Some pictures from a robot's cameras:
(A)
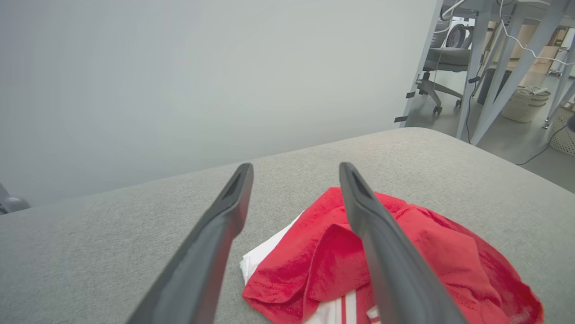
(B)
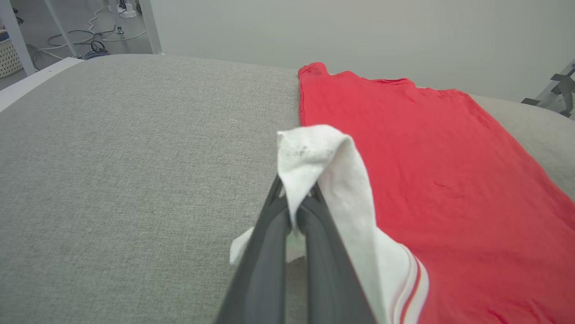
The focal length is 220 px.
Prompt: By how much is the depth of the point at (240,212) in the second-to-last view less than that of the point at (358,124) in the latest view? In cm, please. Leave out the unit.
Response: 20.4

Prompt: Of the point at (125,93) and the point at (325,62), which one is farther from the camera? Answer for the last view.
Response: point at (325,62)

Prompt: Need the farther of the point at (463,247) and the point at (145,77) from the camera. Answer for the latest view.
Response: point at (145,77)

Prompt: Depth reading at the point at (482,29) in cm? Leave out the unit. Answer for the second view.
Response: 53.2

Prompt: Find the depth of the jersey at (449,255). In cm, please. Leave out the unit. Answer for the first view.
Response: 15.9

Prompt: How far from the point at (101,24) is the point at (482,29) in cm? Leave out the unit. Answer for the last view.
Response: 190.7

